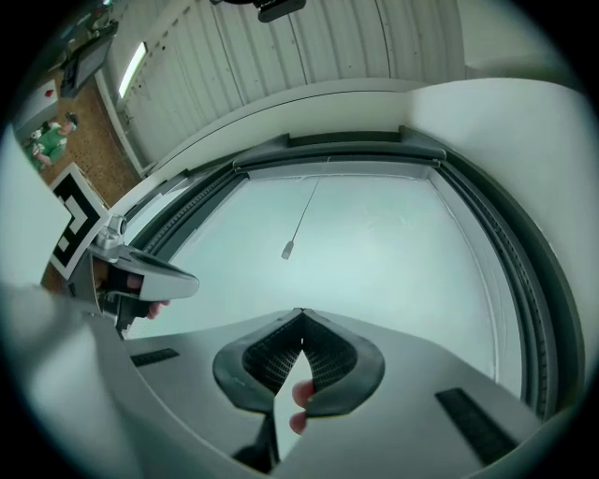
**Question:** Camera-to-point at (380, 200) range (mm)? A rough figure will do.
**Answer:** 344 mm or so.

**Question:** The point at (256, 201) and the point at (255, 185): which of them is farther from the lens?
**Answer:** The more distant is the point at (255, 185).

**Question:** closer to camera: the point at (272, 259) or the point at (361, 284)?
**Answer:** The point at (361, 284), I think.

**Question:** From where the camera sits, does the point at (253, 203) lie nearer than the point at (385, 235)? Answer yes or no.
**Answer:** no

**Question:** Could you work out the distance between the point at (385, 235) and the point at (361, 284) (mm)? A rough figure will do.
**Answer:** They're about 123 mm apart.

